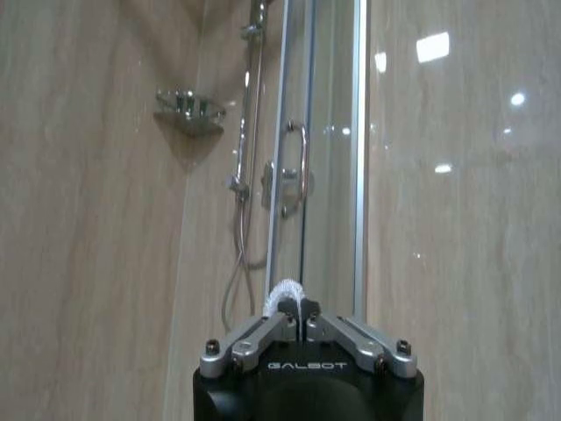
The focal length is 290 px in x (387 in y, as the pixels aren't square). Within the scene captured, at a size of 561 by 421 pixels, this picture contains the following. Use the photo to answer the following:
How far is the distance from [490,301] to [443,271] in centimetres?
12.3

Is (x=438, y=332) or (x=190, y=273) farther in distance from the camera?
(x=190, y=273)

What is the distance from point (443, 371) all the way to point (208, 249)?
95.2 cm

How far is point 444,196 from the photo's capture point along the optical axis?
0.853 metres

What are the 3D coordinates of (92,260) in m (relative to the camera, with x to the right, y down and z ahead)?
(-0.708, 0.120, 1.061)

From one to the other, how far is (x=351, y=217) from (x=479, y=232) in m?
0.367

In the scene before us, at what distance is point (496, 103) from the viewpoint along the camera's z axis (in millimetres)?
819

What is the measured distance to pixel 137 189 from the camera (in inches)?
47.74

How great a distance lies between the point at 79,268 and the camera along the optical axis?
3.359 ft

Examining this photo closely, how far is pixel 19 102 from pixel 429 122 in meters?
1.297

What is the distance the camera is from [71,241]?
1.005 metres

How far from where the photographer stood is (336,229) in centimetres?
100.8

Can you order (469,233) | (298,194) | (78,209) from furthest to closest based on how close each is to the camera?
1. (78,209)
2. (469,233)
3. (298,194)

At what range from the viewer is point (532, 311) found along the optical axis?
71.4 cm

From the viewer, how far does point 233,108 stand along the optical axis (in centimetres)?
134.8

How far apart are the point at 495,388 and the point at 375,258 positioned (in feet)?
1.273

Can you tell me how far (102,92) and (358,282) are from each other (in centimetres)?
109.3

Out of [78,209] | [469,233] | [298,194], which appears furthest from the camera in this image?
[78,209]

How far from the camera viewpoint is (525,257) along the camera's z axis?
2.419 feet

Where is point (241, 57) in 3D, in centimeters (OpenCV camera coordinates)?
(-19.6, -56.8, 135.7)

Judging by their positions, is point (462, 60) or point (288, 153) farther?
point (462, 60)

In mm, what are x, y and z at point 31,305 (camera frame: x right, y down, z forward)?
(-802, 212, 910)

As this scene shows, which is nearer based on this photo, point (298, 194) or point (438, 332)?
point (298, 194)
